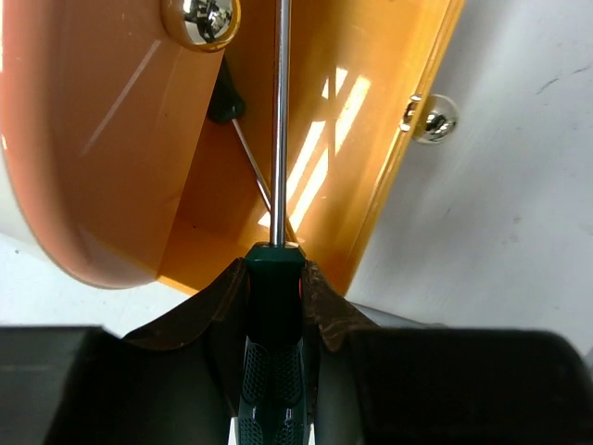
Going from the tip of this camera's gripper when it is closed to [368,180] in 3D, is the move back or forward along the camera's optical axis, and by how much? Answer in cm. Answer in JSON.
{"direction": "forward", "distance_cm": 5.8}

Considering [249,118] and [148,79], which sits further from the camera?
[249,118]

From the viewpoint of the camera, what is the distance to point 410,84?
0.192 m

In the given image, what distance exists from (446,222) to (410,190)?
3.9 cm

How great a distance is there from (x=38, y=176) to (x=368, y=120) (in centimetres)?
16.2

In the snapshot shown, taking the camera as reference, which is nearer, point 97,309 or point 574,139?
point 574,139

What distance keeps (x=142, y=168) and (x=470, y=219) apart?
10.35 inches

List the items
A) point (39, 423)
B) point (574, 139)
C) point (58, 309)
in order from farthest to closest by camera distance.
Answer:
point (58, 309), point (574, 139), point (39, 423)

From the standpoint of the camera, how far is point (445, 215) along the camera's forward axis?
0.978ft

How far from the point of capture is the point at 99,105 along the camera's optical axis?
3.60 inches

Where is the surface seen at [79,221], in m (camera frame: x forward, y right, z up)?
(0.104, -0.061, 0.001)

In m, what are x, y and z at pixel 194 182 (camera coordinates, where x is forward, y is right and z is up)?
(0.224, -0.059, 0.027)

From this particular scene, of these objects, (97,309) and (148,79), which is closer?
(148,79)

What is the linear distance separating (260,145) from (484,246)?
205mm

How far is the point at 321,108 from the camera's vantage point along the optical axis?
8.15 inches

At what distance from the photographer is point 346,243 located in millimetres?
216

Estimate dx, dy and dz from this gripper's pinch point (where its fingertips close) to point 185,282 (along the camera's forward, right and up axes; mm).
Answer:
(17, -42, -9)

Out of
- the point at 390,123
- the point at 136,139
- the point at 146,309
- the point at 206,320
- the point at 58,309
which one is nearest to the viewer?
the point at 206,320

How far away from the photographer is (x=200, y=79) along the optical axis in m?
0.128

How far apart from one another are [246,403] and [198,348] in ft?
0.218

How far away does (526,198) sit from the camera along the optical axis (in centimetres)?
28.3

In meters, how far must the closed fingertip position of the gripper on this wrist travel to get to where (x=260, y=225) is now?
0.081

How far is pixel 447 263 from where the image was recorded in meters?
0.305

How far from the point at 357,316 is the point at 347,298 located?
9.79 inches

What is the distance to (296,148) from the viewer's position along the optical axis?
0.706 feet

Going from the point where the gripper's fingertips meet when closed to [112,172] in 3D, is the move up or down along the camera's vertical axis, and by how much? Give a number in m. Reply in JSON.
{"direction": "up", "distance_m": 0.033}

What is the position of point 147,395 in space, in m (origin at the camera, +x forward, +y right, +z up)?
(0.052, -0.020, -0.024)
